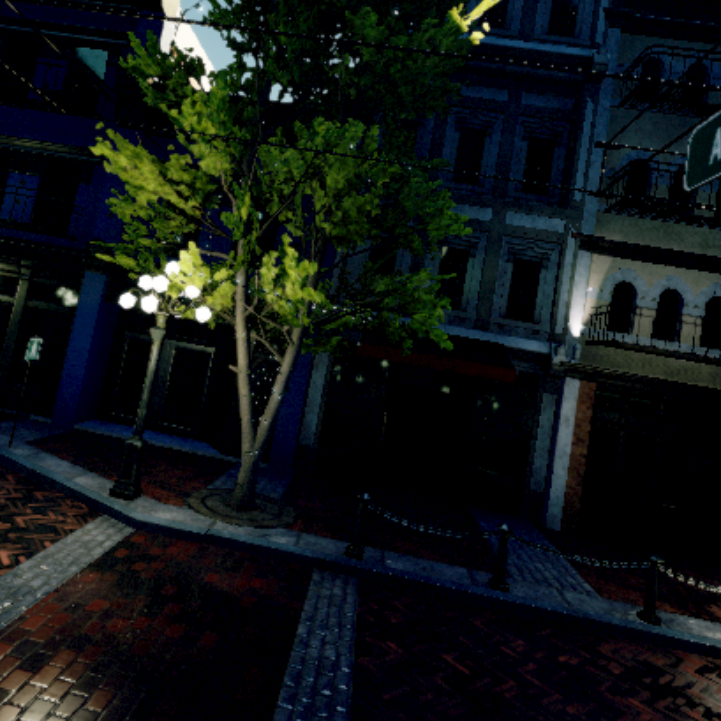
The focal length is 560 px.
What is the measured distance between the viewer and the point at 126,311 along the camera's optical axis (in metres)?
13.5

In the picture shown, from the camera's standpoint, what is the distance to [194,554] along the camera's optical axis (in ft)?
25.1

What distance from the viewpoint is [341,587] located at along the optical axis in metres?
7.61

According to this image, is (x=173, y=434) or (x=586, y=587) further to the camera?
(x=173, y=434)

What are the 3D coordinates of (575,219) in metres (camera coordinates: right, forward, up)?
(4.77, 12.51, 3.20)

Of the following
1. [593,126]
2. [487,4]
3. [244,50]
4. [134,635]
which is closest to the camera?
[134,635]

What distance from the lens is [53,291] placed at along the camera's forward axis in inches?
503

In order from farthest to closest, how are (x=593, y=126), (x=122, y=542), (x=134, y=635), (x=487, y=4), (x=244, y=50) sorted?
(x=593, y=126) → (x=244, y=50) → (x=487, y=4) → (x=122, y=542) → (x=134, y=635)

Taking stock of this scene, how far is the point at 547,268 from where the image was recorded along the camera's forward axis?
12709 mm

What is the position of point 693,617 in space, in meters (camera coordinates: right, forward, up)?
(4.67, 8.84, -3.53)

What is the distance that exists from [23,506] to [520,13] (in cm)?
1416

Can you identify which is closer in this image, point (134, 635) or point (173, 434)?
point (134, 635)

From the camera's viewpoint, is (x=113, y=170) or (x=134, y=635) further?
(x=113, y=170)

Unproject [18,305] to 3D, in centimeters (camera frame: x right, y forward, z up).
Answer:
(-799, 1268, 132)

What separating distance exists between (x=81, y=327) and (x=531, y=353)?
32.8 ft

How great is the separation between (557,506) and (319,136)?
897 centimetres

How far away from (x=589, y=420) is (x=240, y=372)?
7570 millimetres

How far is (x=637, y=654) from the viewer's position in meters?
7.58

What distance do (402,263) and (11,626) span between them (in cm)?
975

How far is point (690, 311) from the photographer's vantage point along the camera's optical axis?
12.7m

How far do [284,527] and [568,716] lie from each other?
448cm

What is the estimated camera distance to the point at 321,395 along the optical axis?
12.7 m

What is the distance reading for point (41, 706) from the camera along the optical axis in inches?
174
